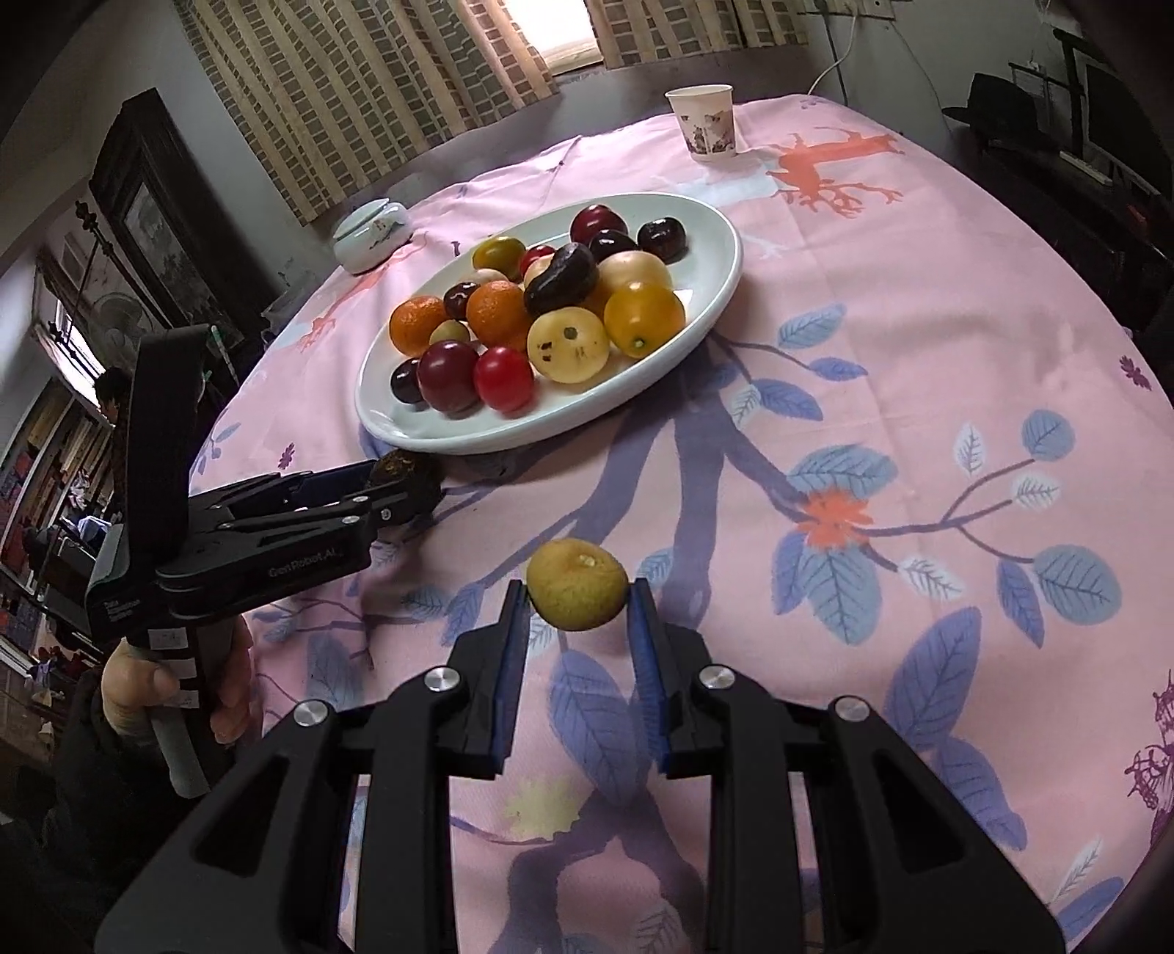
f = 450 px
If the arm picks up objects in order from the right of the image to the left, which does it grab first, the red tomato @ 503,376 or the paper cup?
Options: the red tomato | the paper cup

the paper cup

If a horizontal line swept up the image from its bottom edge, which would it touch first, the yellow-green round fruit @ 577,584 or the red tomato @ 503,376?
Options: the yellow-green round fruit | the red tomato

the yellow-green round fruit

If you rotated the image a full 360 degrees, which side of the red tomato @ 503,376 would the paper cup be on, right or left?
Options: left | right

right

Would the camera flash's light be weaker by the time it reached the orange-yellow tomato @ 642,316 than at the paper cup?
Options: no | yes

no

Does the orange-yellow tomato @ 642,316 fail to be nearer the camera than the paper cup?
Options: yes | no

no

If the items were numbered upward starting from the bottom of the picture, which of the paper cup or the yellow-green round fruit @ 577,584 gets the larger number?
Options: the paper cup | the yellow-green round fruit

the paper cup

